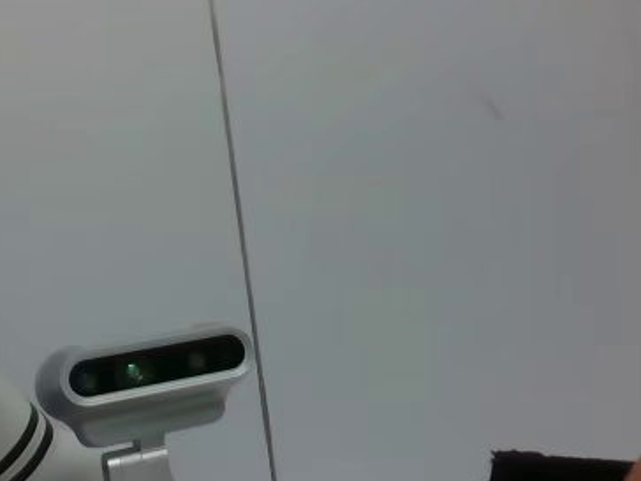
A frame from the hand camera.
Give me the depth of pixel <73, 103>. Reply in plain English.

Close to 0.834 meters.

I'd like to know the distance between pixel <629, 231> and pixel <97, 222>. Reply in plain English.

About 0.465 meters, straight-line.

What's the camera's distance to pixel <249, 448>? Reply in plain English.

0.860 meters from the camera.

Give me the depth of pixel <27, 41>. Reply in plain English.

I'd estimate 0.827 meters.

